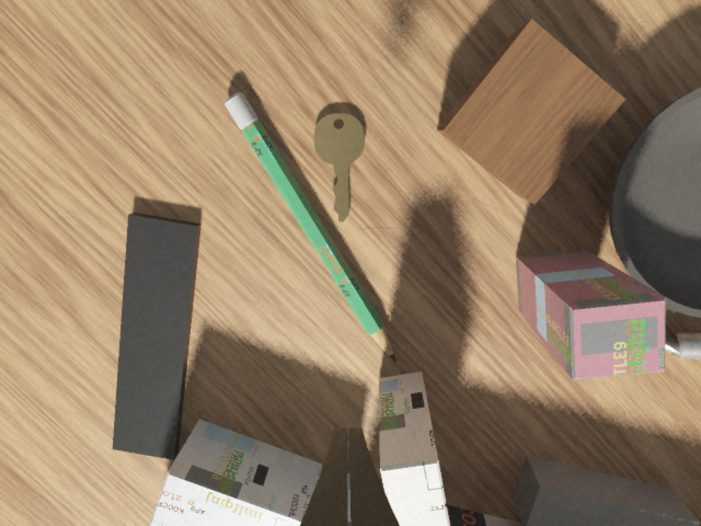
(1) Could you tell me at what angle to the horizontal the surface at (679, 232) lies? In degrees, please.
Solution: 0 degrees
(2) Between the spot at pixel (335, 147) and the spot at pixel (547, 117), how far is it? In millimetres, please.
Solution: 80 mm
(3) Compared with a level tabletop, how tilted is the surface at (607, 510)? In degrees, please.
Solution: 0 degrees
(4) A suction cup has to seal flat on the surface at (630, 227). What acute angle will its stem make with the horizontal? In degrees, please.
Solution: 50 degrees
